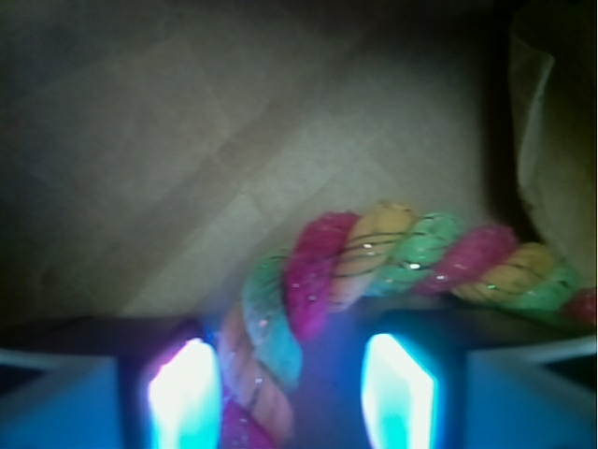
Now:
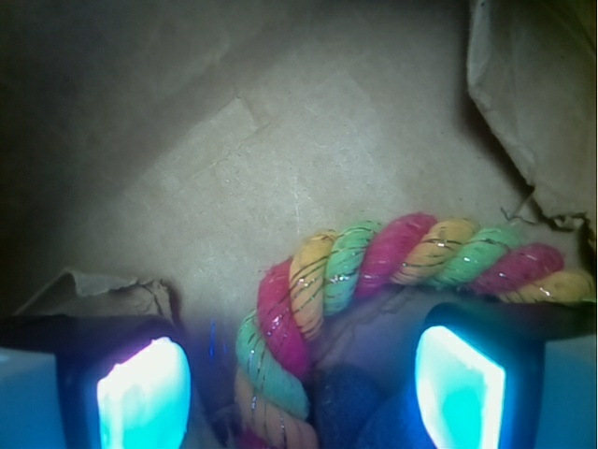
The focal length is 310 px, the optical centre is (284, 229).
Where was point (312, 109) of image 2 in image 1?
[332, 204]
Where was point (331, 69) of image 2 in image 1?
[347, 153]
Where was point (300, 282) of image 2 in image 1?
moved
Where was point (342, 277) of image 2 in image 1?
moved
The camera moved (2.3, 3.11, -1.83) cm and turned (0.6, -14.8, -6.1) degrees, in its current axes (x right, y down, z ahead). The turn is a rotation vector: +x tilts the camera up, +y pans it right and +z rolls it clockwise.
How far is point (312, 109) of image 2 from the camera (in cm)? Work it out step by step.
Same point in image 1: (332, 204)
Lens distortion: small
With the camera's turn undone = (332, 204) rotated by (-0.6, 14.8, 6.1) degrees = (422, 216)
Parallax in x = 422 − 312 = 110 px
Pixels from centre = 422 − 284 = 138 px
Depth = (focal length × move right − pixels from centre × move ahead) / parallax = (310 × 2.3 − 138 × (-1.83)) / 110 = (713 − (-252.54)) / 110 = 965.54 / 110 = 8.8 cm
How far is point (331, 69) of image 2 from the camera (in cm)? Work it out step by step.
Same point in image 1: (347, 153)
Lens distortion: small
With the camera's turn undone = (347, 153) rotated by (-0.6, 14.8, 6.1) degrees = (445, 162)
Parallax in x = 445 − 331 = 114 px
Pixels from centre = 445 − 284 = 161 px
Depth = (focal length × move right − pixels from centre × move ahead) / parallax = (310 × 2.3 − 161 × (-1.83)) / 114 = (713 − (-294.63)) / 114 = 1007.63 / 114 = 8.8 cm
